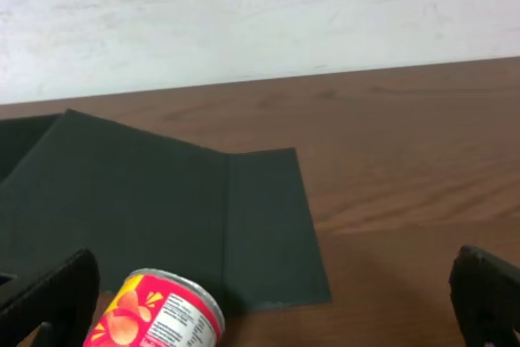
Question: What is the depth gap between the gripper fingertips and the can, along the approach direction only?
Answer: 6.5 centimetres

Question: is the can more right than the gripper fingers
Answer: no

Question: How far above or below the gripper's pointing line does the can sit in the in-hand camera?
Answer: 9.0 centimetres down

